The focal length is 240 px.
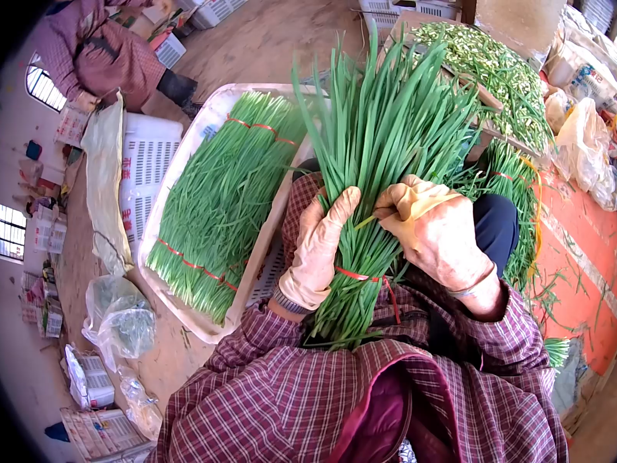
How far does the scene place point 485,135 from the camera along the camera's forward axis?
0.476m

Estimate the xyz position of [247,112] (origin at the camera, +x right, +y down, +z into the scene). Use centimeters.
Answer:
(-18.5, -34.6, 61.8)

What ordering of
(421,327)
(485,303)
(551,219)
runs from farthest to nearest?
(551,219), (421,327), (485,303)

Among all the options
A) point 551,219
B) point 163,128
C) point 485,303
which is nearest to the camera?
point 485,303

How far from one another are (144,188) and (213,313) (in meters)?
0.630

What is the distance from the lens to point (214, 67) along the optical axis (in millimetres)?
1371

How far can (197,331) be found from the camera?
0.492m

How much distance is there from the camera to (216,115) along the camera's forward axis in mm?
734

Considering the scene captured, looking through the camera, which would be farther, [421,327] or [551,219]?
[551,219]

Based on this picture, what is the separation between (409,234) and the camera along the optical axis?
0.188 m

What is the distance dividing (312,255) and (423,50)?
543 millimetres

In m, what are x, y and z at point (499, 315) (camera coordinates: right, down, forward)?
(0.206, 0.093, 0.185)

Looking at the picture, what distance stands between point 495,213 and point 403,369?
0.321m

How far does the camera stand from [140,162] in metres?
0.753

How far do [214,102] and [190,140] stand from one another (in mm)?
159

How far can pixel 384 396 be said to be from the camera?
158 mm

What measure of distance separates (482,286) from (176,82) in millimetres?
1519

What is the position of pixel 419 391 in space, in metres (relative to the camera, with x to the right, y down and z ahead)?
(0.096, 0.144, 0.160)

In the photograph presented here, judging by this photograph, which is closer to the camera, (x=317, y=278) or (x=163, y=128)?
(x=317, y=278)

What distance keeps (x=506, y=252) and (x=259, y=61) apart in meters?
1.589

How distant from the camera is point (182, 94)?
1.054m

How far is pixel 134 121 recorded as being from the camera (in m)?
0.657
